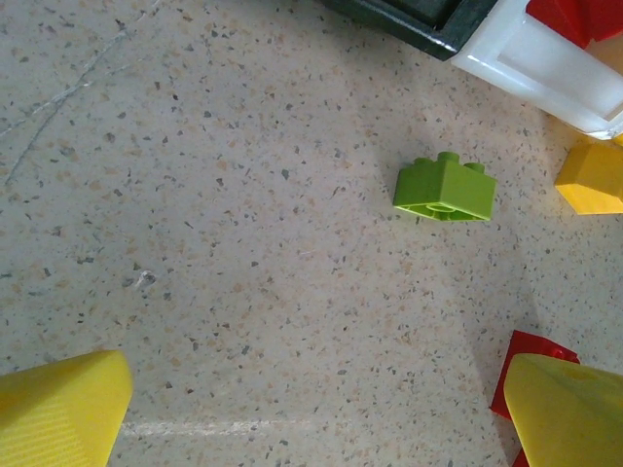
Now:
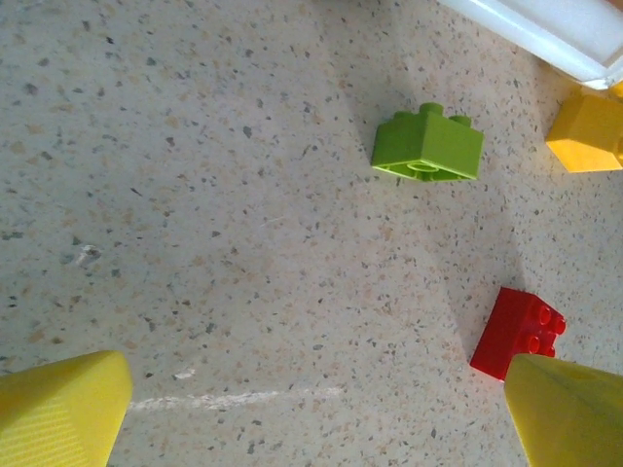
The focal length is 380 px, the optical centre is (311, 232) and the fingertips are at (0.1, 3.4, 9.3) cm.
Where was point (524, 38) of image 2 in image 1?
[529, 94]
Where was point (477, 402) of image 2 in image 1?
[493, 435]
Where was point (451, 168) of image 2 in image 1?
[466, 210]
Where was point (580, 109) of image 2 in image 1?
[586, 156]
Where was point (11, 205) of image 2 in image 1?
[86, 234]
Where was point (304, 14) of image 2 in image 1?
[336, 73]
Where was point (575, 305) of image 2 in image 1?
[589, 343]
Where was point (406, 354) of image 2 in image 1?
[424, 383]
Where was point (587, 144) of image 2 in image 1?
[594, 188]
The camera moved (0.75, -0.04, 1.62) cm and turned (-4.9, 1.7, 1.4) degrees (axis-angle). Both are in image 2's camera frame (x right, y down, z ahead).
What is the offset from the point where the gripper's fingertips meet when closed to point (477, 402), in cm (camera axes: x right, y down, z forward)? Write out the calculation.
In image 1: (493, 435)
Lens distortion: small
Without the rotation = (493, 435) rotated by (4.9, -1.7, -1.4) degrees = (477, 389)
Shift in y = 389 − 402 = -13 px
Pixels from centre = 389 − 232 = 157 px
Depth = (focal length × move down − pixels from centre × move ahead) ÷ shift = (380 × (-0.04) − 157 × 1.62) ÷ (-13) = (-15.2 − 254.34) ÷ (-13) = -269.54 ÷ (-13) = 20.7 cm
Right of the camera ≈ 9.2 cm
Down from the camera ≈ 9.3 cm
From the fingertips = (right, down, depth) − fingertips = (9.2, 9.3, 20.7) − (0.1, 3.4, 9.3) = (9.1, 5.9, 11.4) cm
Between the fingers? no
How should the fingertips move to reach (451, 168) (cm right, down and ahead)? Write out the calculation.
In image 1: (466, 210)
Lens distortion: small
Without the rotation = (466, 210) rotated by (4.9, -1.7, -1.4) degrees = (453, 174)
Shift in y = 174 − 168 = 6 px, too small to triangulate
Estimated depth ≈ 14.6 cm
Right of the camera = (x − centre x) × depth ÷ focal length = (451 − 311) × 14.6 ÷ 380 = 5.4 cm
Down from the camera = (y − centre y) × depth ÷ focal length = (168 − 232) × 14.6 ÷ 380 = -2.5 cm
From the fingertips = (right, down, depth) − fingertips = (5.4, -2.5, 14.6) − (0.1, 3.4, 9.3) = (5.3, -5.9, 5.3) cm
Between the fingers? no
